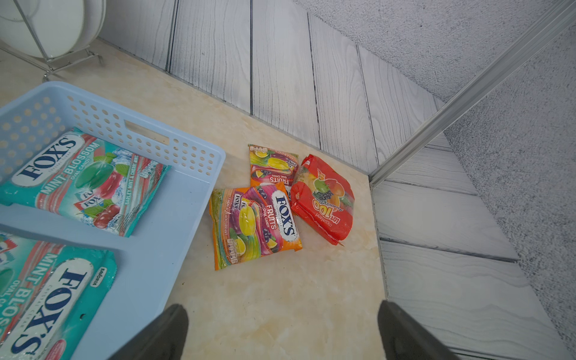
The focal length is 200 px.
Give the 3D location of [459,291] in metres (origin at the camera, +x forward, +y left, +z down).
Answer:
(0.361, -0.316, 0.167)

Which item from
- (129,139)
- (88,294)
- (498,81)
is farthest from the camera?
(498,81)

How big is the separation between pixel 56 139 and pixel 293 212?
39.8 cm

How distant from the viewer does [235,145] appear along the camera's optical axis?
463 mm

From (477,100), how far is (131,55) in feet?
2.634

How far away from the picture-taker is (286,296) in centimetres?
34.0

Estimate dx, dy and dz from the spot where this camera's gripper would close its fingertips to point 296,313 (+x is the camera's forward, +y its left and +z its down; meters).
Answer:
(0.237, -0.019, 0.136)

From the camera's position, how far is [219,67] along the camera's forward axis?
49.1cm

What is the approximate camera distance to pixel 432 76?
1.502 ft

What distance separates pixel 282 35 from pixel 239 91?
16.0 cm

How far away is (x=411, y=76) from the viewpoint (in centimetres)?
46.5

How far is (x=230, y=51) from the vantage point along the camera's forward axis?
46.4 centimetres

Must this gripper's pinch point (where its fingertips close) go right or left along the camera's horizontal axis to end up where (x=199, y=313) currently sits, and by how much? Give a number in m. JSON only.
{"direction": "left", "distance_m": 0.118}

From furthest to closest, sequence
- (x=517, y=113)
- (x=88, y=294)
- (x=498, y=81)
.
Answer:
(x=498, y=81) > (x=517, y=113) > (x=88, y=294)

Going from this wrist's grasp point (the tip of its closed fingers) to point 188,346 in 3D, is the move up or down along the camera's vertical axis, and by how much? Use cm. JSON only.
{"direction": "down", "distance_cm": 13.3}

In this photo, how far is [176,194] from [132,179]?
0.213ft

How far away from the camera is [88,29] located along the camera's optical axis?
33.4cm

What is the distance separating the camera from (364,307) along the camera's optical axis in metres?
0.389

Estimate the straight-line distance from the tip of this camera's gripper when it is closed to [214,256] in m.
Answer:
0.261

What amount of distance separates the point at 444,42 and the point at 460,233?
36.0 centimetres

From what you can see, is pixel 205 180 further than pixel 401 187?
No

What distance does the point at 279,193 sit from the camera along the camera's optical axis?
394 mm

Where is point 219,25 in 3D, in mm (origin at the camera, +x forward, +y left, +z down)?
(435, 139, -334)

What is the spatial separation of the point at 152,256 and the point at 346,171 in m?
0.502

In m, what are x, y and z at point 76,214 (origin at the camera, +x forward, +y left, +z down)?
(0.264, 0.271, 0.027)
